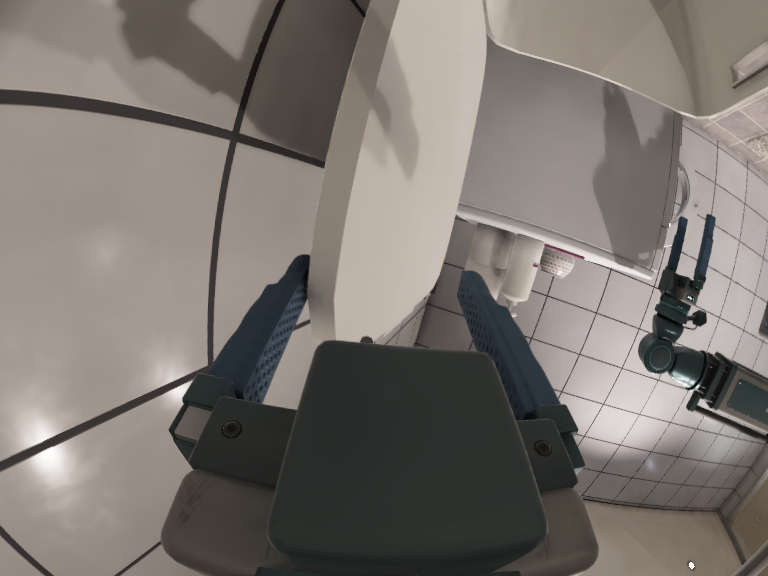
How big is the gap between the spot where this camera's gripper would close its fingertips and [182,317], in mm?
164

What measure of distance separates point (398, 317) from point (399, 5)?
8.98 inches

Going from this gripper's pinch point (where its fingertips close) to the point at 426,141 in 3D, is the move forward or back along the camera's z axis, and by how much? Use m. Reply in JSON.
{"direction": "forward", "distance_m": 0.026}

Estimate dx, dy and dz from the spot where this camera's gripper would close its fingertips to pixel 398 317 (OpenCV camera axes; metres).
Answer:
(0.010, 0.032, 0.096)

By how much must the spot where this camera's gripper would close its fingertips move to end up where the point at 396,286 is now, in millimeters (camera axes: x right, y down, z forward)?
(7, 6, 60)

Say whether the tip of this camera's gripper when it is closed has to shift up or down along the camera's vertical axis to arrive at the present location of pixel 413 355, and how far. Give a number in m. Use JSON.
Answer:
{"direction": "down", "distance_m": 0.018}

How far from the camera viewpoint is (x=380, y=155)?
134 millimetres

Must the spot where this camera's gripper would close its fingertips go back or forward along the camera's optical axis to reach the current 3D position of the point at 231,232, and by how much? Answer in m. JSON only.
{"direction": "forward", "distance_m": 0.058}

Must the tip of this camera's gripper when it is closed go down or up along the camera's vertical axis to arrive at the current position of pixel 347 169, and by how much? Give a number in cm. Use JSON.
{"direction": "up", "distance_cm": 4.2}

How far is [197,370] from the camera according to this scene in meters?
0.227

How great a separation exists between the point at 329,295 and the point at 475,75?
343 millimetres

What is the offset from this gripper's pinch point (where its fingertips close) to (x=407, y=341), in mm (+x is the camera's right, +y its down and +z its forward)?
(91, 219, 1027)

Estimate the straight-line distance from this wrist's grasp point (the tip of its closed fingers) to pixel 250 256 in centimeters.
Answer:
15.3

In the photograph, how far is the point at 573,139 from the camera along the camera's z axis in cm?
46.7

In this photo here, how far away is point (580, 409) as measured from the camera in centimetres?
117.3

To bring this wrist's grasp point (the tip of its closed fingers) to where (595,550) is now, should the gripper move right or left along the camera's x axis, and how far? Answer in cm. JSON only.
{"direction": "right", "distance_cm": 3.7}

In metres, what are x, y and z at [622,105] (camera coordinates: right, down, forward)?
(0.489, -0.374, 0.408)

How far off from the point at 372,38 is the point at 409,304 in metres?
0.229

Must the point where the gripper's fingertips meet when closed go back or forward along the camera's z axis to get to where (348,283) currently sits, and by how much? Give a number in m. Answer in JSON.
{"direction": "back", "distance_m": 0.024}

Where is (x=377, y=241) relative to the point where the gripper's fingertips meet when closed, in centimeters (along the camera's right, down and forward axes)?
(-0.6, -1.8, -0.4)
